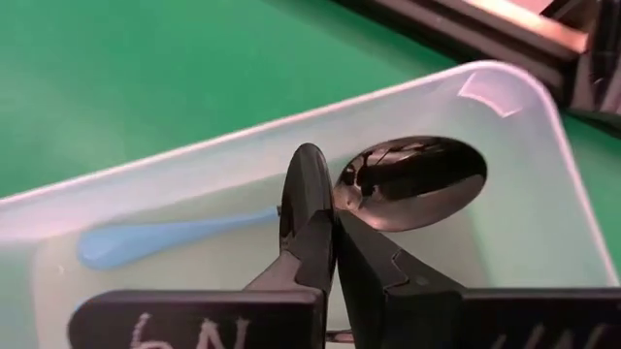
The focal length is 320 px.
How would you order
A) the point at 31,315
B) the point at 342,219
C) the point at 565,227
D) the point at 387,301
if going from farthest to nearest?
the point at 31,315, the point at 565,227, the point at 342,219, the point at 387,301

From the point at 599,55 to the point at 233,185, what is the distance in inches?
7.33

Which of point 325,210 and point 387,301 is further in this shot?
point 325,210

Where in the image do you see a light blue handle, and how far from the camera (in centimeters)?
[166,237], 17.2 centimeters

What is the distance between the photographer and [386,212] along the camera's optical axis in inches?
5.11

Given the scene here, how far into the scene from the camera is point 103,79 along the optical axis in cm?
19.5

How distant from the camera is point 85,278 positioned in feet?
0.57

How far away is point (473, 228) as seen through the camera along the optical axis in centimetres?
15.7

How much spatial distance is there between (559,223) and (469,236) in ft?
0.13

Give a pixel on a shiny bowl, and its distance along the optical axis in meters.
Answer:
(417, 184), 0.127 meters

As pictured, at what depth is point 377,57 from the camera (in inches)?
7.10

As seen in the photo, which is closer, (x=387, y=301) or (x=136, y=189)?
(x=387, y=301)

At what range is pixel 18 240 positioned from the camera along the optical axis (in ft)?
0.59

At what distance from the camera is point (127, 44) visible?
0.642 ft

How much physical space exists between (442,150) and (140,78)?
17.8 centimetres

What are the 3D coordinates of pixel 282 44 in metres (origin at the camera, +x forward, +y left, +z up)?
(0.187, 0.015, 0.076)

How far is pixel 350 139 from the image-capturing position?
0.17 m

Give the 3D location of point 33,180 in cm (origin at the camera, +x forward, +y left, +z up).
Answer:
(18.9, 16.6, -0.5)

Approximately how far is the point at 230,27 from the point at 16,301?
0.632 feet
